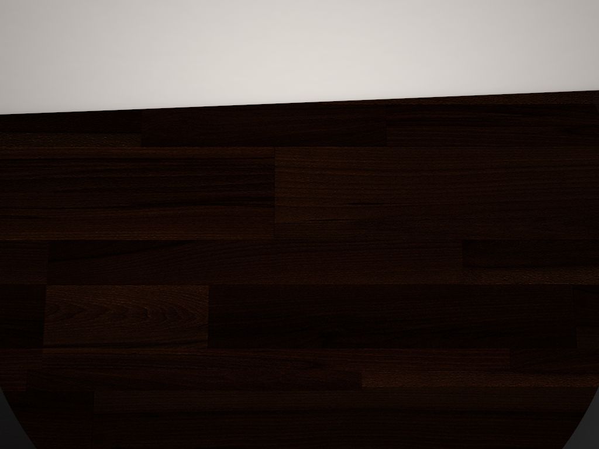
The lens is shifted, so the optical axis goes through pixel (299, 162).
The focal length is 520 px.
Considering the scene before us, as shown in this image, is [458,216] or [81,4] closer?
[81,4]

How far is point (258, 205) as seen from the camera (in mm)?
476

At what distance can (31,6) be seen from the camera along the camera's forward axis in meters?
0.20

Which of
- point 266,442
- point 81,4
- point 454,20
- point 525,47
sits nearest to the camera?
point 81,4

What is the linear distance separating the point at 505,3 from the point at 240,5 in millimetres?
111

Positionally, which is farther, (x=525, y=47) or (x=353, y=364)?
(x=353, y=364)

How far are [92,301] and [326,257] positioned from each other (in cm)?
22

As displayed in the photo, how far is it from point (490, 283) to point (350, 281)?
127mm

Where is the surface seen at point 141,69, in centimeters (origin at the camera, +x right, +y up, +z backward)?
(-9, 5, -28)

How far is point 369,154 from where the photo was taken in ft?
1.58

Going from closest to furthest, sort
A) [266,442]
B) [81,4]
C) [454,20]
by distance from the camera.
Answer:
[81,4] → [454,20] → [266,442]

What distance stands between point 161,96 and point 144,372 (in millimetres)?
261

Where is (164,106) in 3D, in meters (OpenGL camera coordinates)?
(-0.10, 0.04, -0.37)

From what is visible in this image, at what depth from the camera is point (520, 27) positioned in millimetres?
244

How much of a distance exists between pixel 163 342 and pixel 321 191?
0.20 meters

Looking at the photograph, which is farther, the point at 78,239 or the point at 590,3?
the point at 78,239

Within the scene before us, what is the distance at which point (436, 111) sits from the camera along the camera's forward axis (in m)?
0.49

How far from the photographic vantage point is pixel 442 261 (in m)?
0.47

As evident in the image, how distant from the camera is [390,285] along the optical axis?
467 mm

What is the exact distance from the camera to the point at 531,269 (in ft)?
1.54

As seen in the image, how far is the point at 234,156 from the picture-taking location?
1.58ft

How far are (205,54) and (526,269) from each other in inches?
14.2

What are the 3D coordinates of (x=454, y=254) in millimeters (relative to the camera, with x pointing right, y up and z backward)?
(141, -84, -470)
